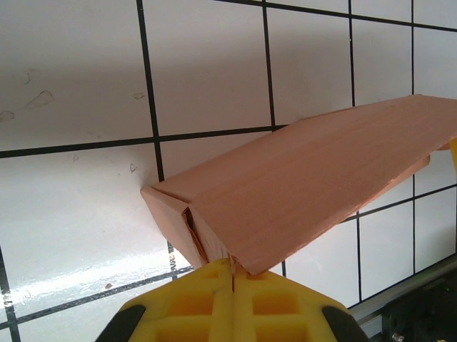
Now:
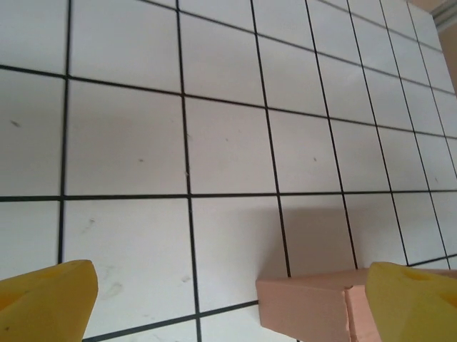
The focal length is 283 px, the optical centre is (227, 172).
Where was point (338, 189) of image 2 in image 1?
[345, 11]
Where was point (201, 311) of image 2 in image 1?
[160, 134]
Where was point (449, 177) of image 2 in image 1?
out of view
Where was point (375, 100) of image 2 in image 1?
out of view
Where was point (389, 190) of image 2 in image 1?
[409, 23]
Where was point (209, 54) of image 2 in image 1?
out of view
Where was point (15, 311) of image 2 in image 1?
on the gripper
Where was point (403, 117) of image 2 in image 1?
out of view
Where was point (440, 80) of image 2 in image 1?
out of view
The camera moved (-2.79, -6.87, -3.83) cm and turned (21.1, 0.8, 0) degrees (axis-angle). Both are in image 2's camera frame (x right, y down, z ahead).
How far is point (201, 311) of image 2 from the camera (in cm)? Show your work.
Same point in image 1: (160, 134)
Lens distortion: small
Without the rotation = (160, 134) rotated by (-21.1, -0.8, 0) degrees = (154, 240)
Disparity in y = 240 − 311 = -71 px
Pixels from centre = 240 − 172 = 68 px
Depth = (focal length × move down − pixels from centre × move ahead) ÷ disparity = (283 × (-6.87) − 68 × (-3.83)) ÷ (-71) = (-1944.21 − (-260.44)) ÷ (-71) = -1683.77 ÷ (-71) = 23.7 cm
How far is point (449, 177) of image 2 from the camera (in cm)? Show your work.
Same point in image 1: out of view, so can't triangulate
Estimated depth ≈ 48.1 cm
